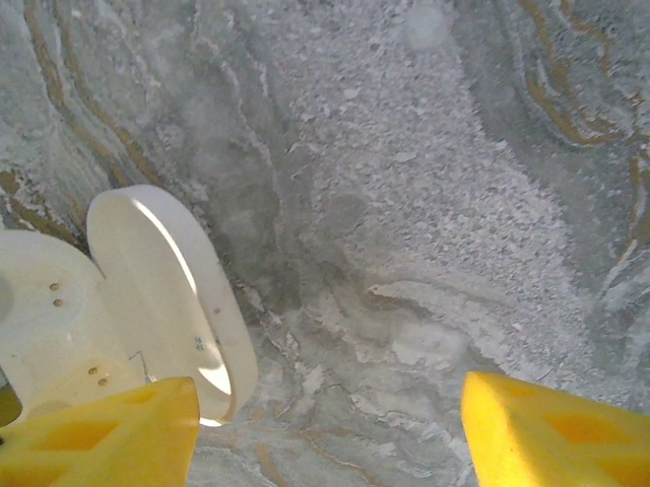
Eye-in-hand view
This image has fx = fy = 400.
How far does the camera sit from point <187, 20>, in cm?
Answer: ~9.7 centimetres
How far does the camera sit from point <270, 117>, in cm?
Answer: ~10.5 centimetres
How far does the camera sit from point <236, 290>, in cm?
Answer: ~11.2 centimetres
How far does the camera sit from point <414, 255>, in cm?
Answer: ~11.8 centimetres
How far does the camera sit from point <585, 186>, in cm?
Answer: ~12.3 centimetres
How far does the camera sit from point <202, 57>, in cm?
Answer: ~10.0 centimetres
please estimate depth for point <509, 260>
Measure in cm.
Answer: ~12.4 centimetres
